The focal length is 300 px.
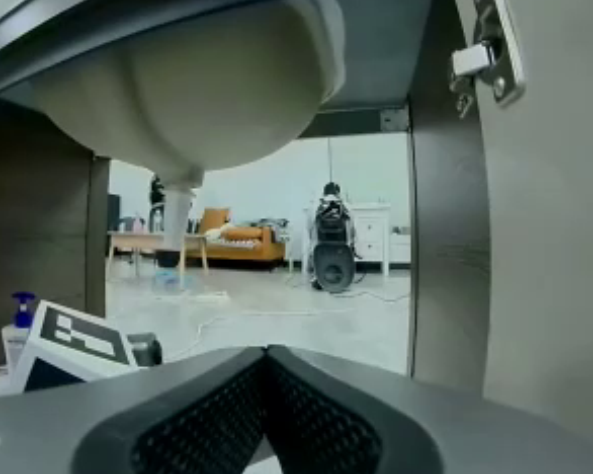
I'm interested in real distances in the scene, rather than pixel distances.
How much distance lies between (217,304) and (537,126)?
2.135 meters

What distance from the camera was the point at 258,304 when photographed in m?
2.129

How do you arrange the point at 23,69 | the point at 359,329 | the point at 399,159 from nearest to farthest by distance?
the point at 23,69 → the point at 359,329 → the point at 399,159

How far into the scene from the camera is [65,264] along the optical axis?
24.84 inches

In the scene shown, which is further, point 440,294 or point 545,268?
point 440,294

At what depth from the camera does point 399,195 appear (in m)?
4.019

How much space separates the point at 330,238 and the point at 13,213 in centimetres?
237.2

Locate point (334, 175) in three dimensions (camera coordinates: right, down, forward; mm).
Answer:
(533, -837, 4106)

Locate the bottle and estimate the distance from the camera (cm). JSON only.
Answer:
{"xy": [25, 314], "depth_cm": 39.1}

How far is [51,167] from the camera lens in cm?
56.2

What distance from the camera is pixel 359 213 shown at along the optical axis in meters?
3.480

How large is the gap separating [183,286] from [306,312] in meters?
1.259

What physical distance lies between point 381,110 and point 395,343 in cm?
113.1

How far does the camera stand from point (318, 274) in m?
2.636

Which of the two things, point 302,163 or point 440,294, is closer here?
point 440,294

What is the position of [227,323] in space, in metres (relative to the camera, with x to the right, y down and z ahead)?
(-0.381, 0.491, 1.685)

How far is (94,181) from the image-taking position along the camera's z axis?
69.5cm

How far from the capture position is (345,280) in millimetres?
2596

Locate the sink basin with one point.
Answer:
[201, 88]
